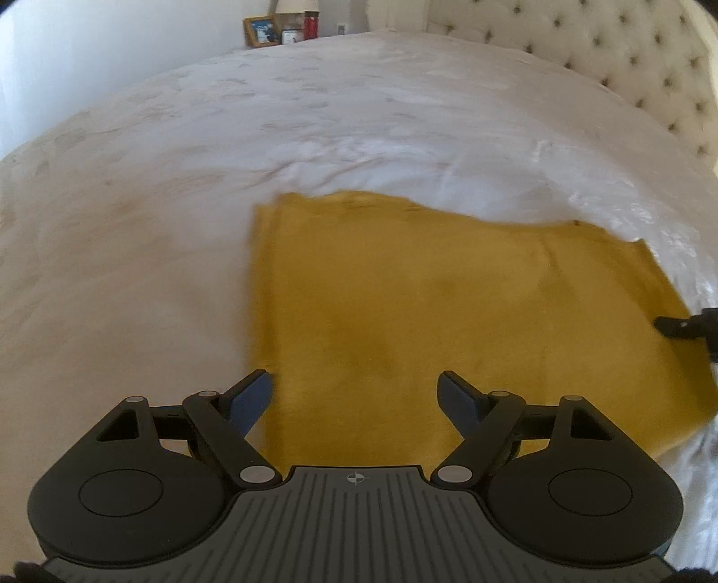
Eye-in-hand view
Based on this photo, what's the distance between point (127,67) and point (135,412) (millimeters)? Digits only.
1328

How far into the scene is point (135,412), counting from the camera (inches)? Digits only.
3.0

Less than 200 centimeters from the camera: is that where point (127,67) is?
Yes

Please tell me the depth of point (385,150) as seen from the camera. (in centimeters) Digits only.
33.5

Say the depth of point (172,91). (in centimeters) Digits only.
40.9

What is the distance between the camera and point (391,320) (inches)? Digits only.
7.9

